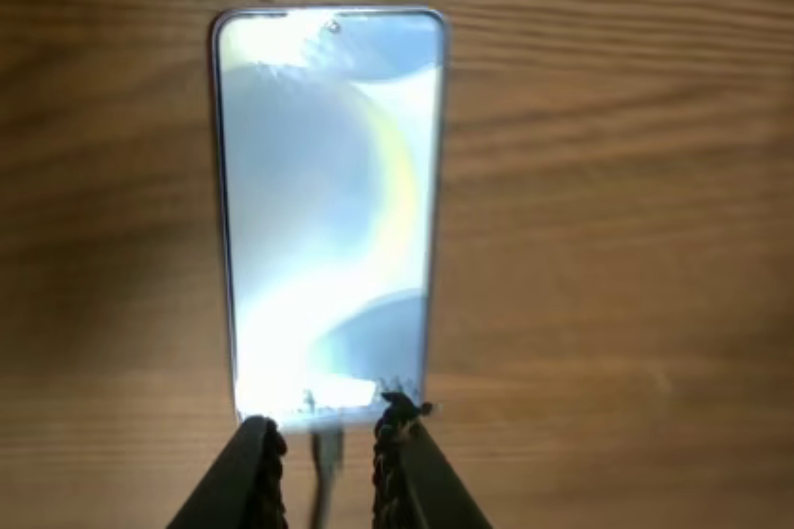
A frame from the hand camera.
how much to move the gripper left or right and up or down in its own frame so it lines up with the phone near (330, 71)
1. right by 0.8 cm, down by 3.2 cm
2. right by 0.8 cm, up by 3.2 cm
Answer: 2
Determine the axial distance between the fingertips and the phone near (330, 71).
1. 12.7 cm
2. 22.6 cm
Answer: 1
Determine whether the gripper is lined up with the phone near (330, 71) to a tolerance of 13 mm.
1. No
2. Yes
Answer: 1
